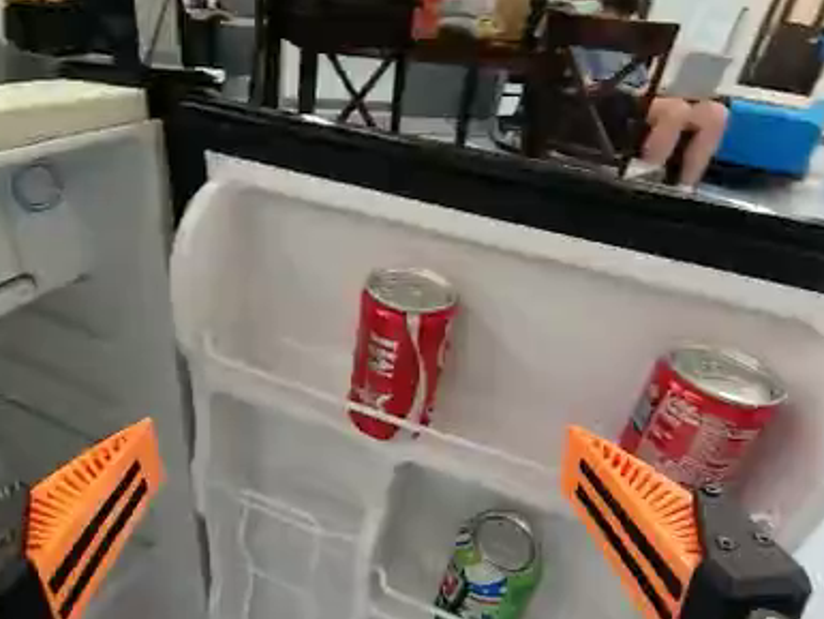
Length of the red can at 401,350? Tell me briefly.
Best guess, 0.107 m.
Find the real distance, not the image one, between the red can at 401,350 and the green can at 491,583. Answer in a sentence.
They're about 0.196 m apart.
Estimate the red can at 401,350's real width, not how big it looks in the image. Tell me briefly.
Somewhere near 0.051 m.
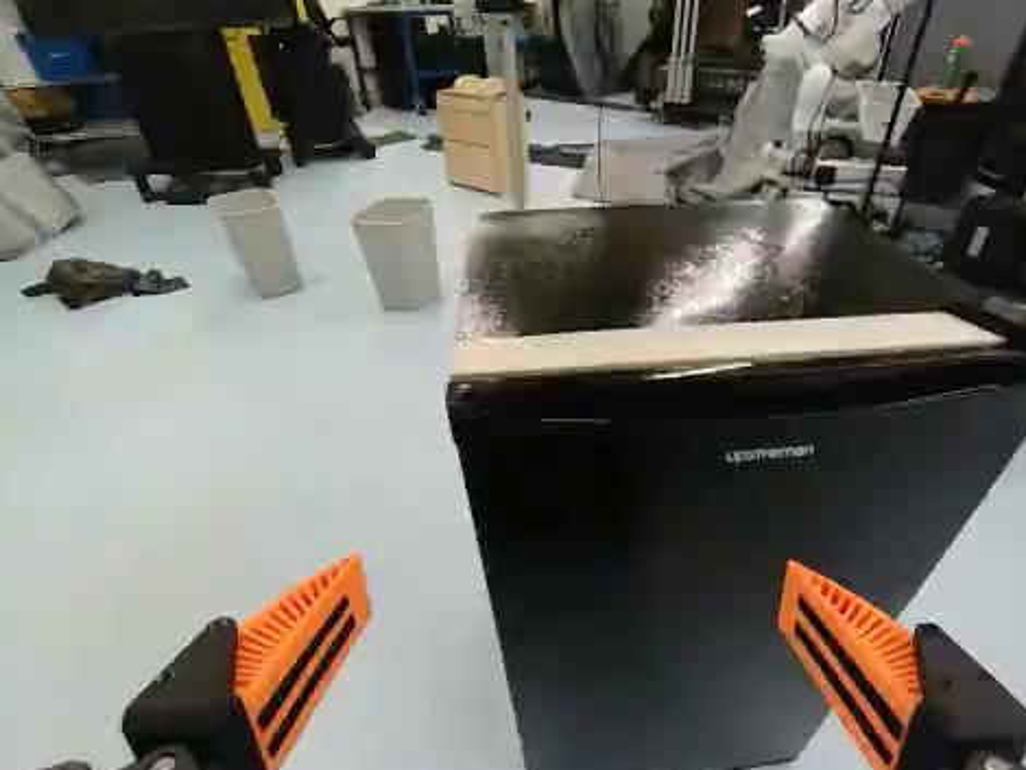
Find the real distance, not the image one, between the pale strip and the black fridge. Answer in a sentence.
They're about 0.170 m apart.
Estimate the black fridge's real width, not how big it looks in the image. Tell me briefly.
Somewhere near 0.469 m.
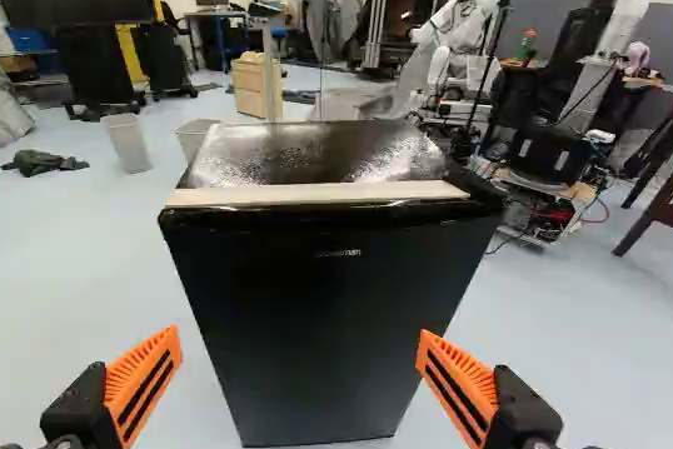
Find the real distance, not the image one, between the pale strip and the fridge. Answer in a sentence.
They're about 0.232 m apart.
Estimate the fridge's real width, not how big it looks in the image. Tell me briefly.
Somewhere near 0.471 m.
